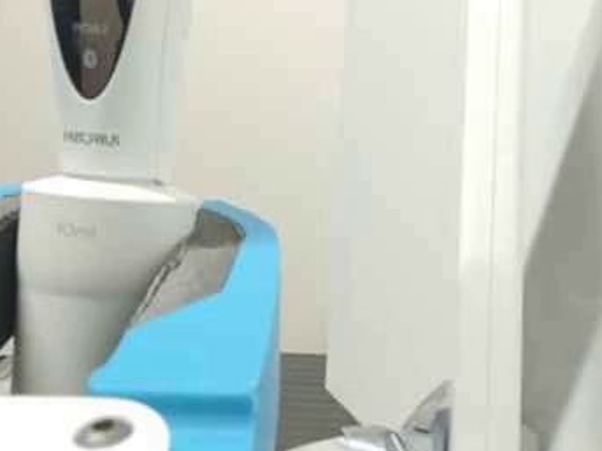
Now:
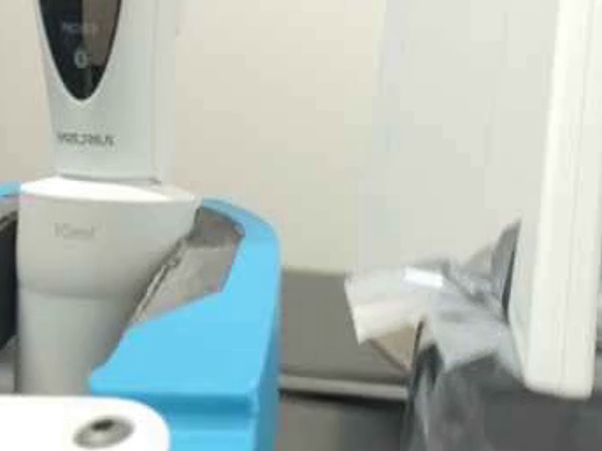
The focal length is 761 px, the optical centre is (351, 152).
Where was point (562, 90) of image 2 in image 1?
[468, 301]
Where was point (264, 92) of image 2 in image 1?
[247, 156]
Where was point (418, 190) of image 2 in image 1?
[379, 305]
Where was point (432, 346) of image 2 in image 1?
out of view
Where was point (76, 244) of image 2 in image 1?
moved
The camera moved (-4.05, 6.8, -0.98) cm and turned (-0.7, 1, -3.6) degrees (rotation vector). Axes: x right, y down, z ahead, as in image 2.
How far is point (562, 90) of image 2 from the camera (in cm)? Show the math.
In image 1: (468, 301)
Lens distortion: small
With the camera's turn undone = (468, 301) rotated by (0.7, -1, 3.6) degrees = (445, 298)
Parallax in y = 298 - 90 = 208 px
Pixels from centre = 298 - 152 = 146 px
Depth = (focal length * move down - pixels from centre * move ahead) / parallax = (761 * 6.8 - 146 * (-0.98)) / 208 = (5174.8 - (-143.08)) / 208 = 5317.88 / 208 = 25.6 cm
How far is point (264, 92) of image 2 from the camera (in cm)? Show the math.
In image 1: (247, 156)
Lens distortion: small
With the camera's turn undone = (247, 156) rotated by (0.7, -1, 3.6) degrees = (234, 140)
Parallax in y = 140 - 92 = 48 px
Pixels from centre = 140 - 152 = -12 px
Depth = (focal length * move down - pixels from centre * move ahead) / parallax = (761 * 6.8 - (-12) * (-0.98)) / 48 = (5174.8 - 11.76) / 48 = 5163.04 / 48 = 107.6 cm
